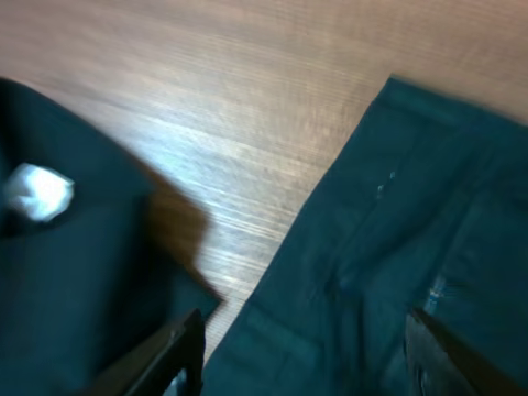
Along the gripper's pointing direction, would the black garment at (70,287) lie beyond a 10 cm advance?
nope

Please say if the black garment at (70,287) is on the left or right of the tool.
From what I can see, left.

